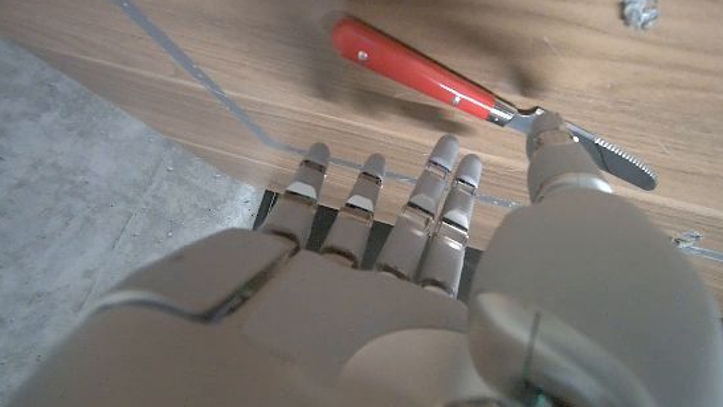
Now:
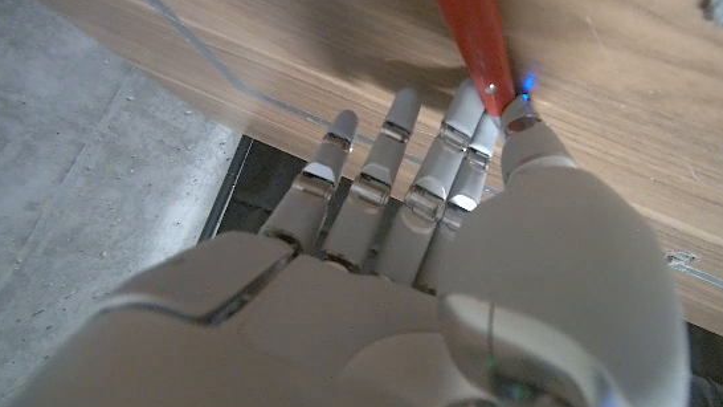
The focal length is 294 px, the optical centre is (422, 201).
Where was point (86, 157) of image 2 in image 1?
[135, 225]
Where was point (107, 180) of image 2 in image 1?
[153, 245]
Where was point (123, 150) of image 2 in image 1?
[164, 215]
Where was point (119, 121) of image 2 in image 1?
[161, 190]
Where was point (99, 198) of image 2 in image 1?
[147, 261]
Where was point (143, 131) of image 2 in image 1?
[180, 196]
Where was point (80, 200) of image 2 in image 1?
[131, 266]
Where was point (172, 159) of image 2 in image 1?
[204, 220]
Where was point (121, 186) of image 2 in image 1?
[164, 248]
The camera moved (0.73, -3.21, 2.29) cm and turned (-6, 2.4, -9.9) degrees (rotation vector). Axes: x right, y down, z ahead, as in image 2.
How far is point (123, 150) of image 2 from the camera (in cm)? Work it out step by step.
Same point in image 1: (164, 215)
Lens distortion: small
Without the rotation = (164, 215) rotated by (6, -2.4, 9.9) degrees = (143, 136)
Shift in x = 143 - 123 = 20 px
Pixels from centre = 143 - 422 = -279 px
Depth = (focal length × move right - pixels from centre × move ahead) / shift = (294 × 0.73 - (-279) × 2.29) / 20 = (214.62 - (-638.91)) / 20 = 853.53 / 20 = 42.7 cm
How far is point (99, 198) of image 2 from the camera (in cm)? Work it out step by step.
Same point in image 1: (147, 261)
Lens distortion: small
Without the rotation = (147, 261) rotated by (6, -2.4, 9.9) degrees = (121, 181)
Shift in x = 121 - 99 = 22 px
Pixels from centre = 121 - 422 = -301 px
Depth = (focal length × move right - pixels from centre × move ahead) / shift = (294 × 0.73 - (-301) × 2.29) / 22 = (214.62 - (-689.29)) / 22 = 903.91 / 22 = 41.1 cm
